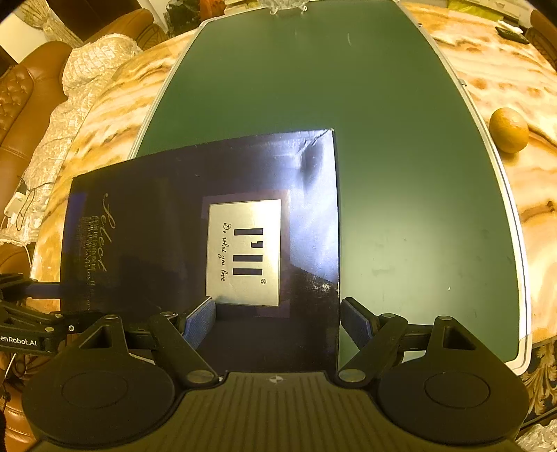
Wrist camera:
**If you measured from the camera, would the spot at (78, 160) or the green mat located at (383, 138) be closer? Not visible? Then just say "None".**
The green mat located at (383, 138).

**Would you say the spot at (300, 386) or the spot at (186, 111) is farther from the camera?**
The spot at (186, 111).

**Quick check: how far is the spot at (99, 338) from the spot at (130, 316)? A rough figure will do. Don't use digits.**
Four inches.

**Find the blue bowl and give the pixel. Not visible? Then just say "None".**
None

